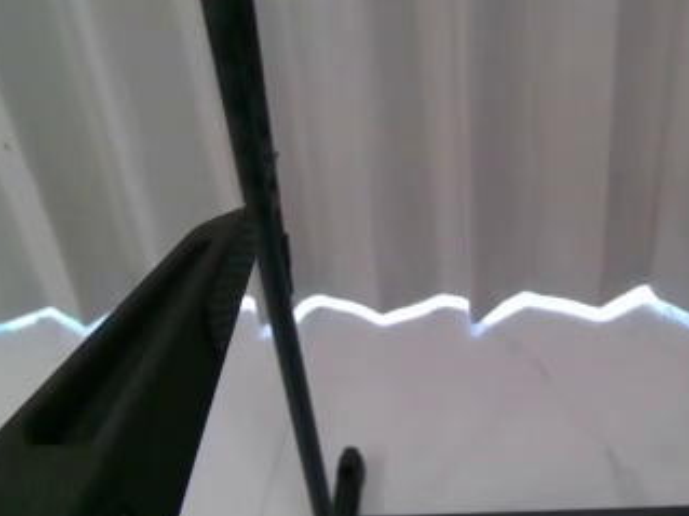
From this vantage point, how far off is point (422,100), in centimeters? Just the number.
117.1

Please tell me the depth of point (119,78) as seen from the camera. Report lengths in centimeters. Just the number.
121.7

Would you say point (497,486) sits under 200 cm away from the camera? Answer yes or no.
Yes

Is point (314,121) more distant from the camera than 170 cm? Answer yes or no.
No

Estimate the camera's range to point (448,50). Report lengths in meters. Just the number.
1.120

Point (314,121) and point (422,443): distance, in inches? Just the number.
22.2

